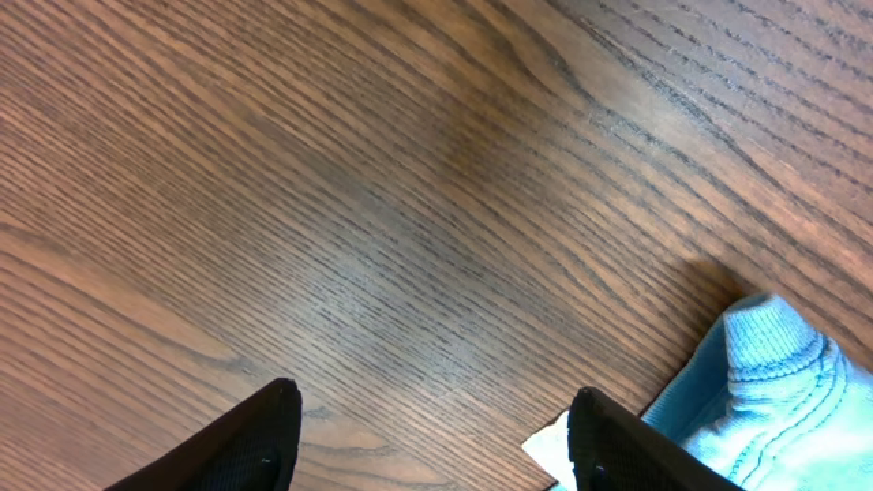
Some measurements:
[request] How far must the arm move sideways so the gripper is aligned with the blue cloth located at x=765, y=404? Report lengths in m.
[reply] right 0.096 m
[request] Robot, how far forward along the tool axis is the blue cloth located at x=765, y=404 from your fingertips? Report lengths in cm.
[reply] about 2.4 cm
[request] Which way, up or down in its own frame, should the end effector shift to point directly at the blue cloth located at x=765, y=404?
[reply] down
